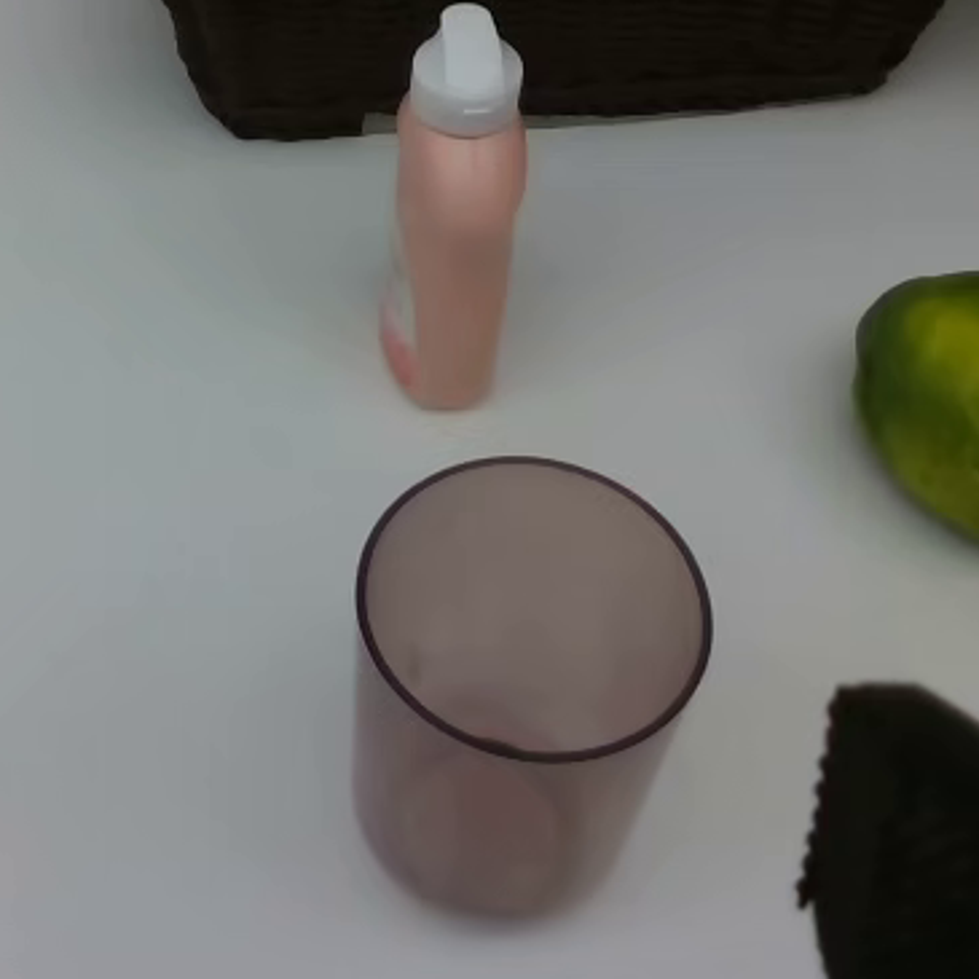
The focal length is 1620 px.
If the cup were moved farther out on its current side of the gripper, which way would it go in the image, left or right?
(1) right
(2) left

1

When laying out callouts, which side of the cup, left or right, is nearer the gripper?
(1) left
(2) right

1

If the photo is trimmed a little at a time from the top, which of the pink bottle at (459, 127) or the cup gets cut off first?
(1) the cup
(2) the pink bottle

2

